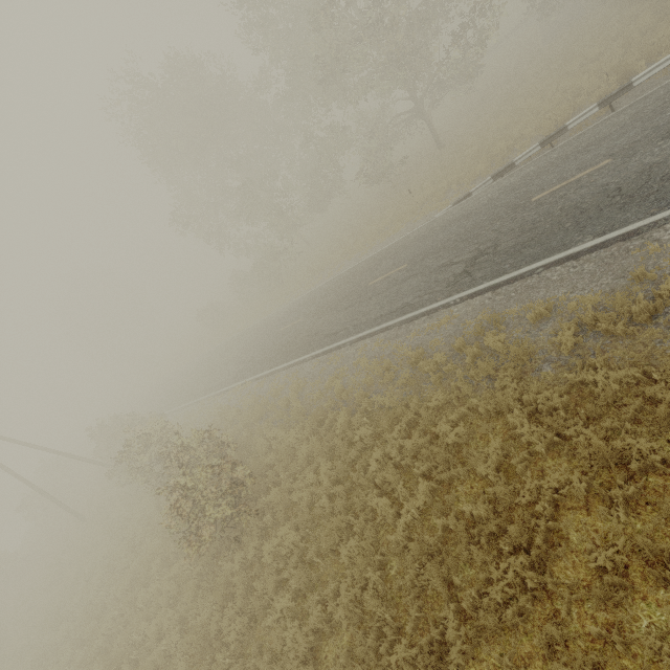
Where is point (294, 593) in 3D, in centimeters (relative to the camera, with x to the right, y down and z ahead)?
(-95, 606, 787)

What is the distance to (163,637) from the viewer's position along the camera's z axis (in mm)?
9914

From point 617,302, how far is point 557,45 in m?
25.8

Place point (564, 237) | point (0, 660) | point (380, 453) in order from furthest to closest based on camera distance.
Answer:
point (0, 660)
point (564, 237)
point (380, 453)

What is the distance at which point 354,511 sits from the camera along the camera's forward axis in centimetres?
845

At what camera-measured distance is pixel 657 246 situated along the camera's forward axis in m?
7.34

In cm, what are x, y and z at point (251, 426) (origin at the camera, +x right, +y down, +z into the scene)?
(-383, 421, 1541)

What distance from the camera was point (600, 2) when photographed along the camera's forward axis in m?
23.7

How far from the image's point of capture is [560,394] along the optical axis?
676 cm

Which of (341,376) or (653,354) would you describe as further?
(341,376)

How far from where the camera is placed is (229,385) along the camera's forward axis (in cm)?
2095

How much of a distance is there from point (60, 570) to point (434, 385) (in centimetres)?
2365

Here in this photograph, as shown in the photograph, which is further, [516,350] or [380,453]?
[380,453]

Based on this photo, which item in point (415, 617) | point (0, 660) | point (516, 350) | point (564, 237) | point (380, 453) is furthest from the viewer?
point (0, 660)

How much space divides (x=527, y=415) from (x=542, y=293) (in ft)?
11.8

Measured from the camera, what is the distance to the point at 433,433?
8.44 m

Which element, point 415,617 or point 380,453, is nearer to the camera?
point 415,617

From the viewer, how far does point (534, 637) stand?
15.9ft

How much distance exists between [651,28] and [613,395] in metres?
19.3

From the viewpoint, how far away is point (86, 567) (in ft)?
53.8

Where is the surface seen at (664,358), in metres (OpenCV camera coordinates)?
(5.59, 0.40, 5.69)
